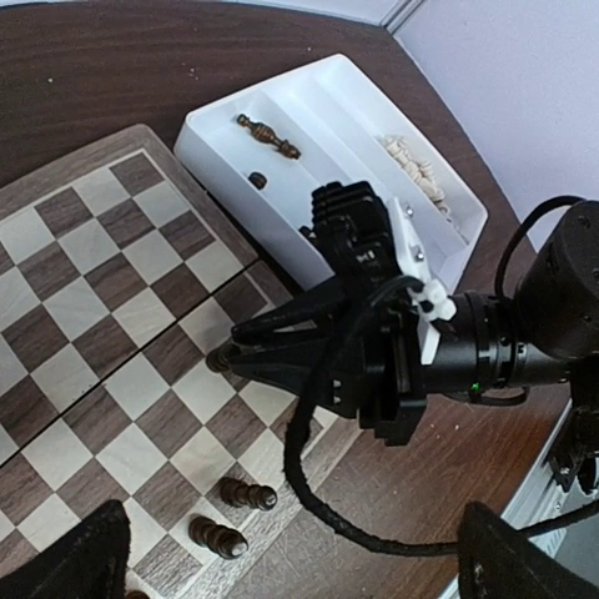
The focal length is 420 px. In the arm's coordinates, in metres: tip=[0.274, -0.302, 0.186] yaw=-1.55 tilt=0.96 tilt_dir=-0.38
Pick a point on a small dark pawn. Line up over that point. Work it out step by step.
Small dark pawn: at (225, 542)
Spot straight below the gripper: (165, 503)
Offset right in the picture ≈ 0.020 m
Offset up in the picture ≈ -0.015 m
Picture right, in the arm's axes = (cos(yaw), sin(yaw)) = (cos(-1.55), sin(-1.55)) = (0.021, -1.000)
Picture up, in the arm's axes = (-sin(yaw), cos(yaw)) = (1.000, 0.021)
Move = offset right * picture right + offset up * picture up = 0.020 * (0.021, -1.000) + (-0.015) * (1.000, 0.021) = (-0.015, -0.020) m
New position = tip + move = (0.274, -0.302) + (-0.015, -0.020) = (0.259, -0.322) m
Distance to move = sqrt((-0.015)^2 + (-0.020)^2) = 0.025 m
Lined up to begin with (within 0.02 m)? 0.025 >= 0.02, so no
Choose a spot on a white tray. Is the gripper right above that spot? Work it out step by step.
White tray: at (325, 106)
Spot straight below the gripper: (165, 503)
Offset right in the picture ≈ 0.118 m
Offset up in the picture ≈ 0.390 m
Picture right, in the arm's axes = (cos(yaw), sin(yaw)) = (cos(-1.55), sin(-1.55)) = (0.021, -1.000)
Picture up, in the arm's axes = (-sin(yaw), cos(yaw)) = (1.000, 0.021)
Move = offset right * picture right + offset up * picture up = 0.118 * (0.021, -1.000) + 0.390 * (1.000, 0.021) = (0.392, -0.110) m
New position = tip + move = (0.274, -0.302) + (0.392, -0.110) = (0.666, -0.412) m
Distance to move = sqrt(0.392^2 + (-0.110)^2) = 0.407 m
Lined up (within 0.02 m)? 0.407 >= 0.02, so no
